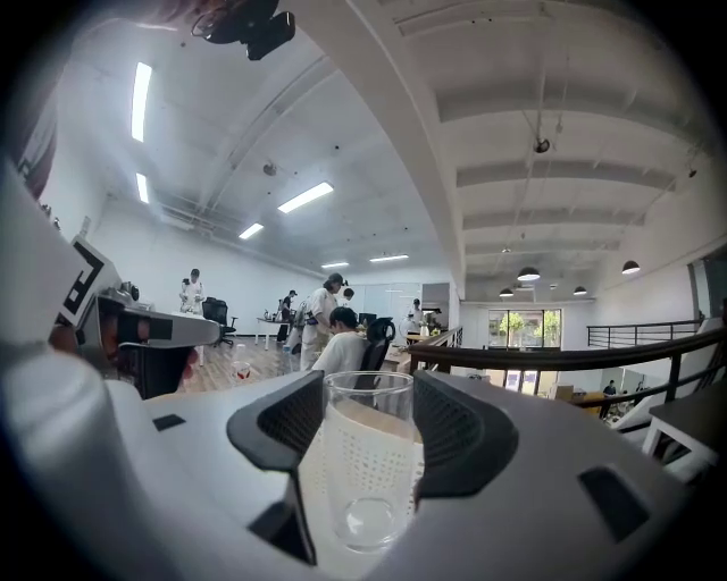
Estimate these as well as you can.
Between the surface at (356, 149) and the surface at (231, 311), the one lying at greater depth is the surface at (231, 311).
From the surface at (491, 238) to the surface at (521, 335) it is 10.3 feet.
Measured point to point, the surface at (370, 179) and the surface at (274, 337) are 17.4 feet apart.
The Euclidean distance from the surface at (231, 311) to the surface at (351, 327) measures 16.4 feet.
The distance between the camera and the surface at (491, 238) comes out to 13.8 feet.
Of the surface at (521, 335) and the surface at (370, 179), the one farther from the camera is the surface at (521, 335).
